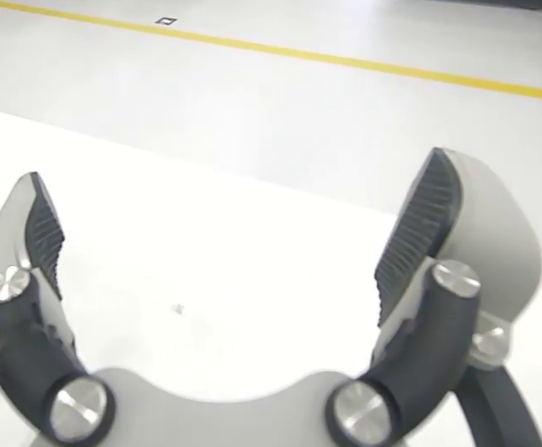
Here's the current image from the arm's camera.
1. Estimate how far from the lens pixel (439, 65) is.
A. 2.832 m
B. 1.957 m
B
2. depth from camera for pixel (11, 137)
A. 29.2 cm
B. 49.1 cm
B
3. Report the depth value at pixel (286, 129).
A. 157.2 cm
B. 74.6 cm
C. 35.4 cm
A
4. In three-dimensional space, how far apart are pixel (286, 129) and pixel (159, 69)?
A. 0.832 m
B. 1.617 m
A
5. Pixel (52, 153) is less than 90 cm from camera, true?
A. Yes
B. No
A
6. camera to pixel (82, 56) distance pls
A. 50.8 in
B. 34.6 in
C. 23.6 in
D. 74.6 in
D
